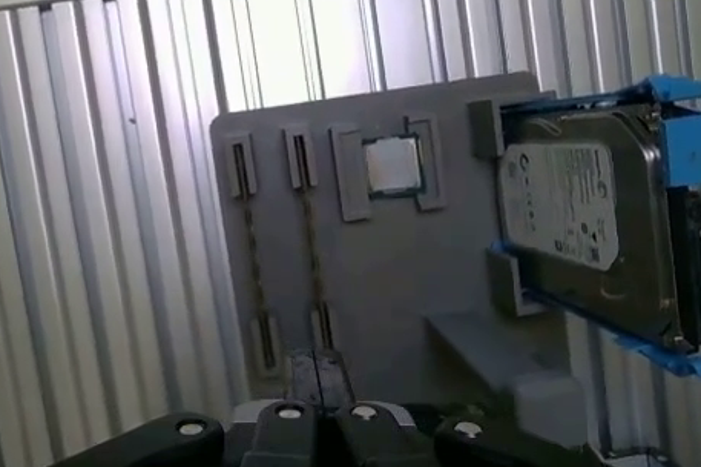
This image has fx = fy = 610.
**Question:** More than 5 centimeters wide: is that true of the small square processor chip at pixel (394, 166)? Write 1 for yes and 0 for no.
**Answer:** 0

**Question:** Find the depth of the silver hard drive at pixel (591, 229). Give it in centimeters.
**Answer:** roughly 28.0 centimeters

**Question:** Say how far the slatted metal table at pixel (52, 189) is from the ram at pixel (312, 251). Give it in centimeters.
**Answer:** roughly 16.6 centimeters

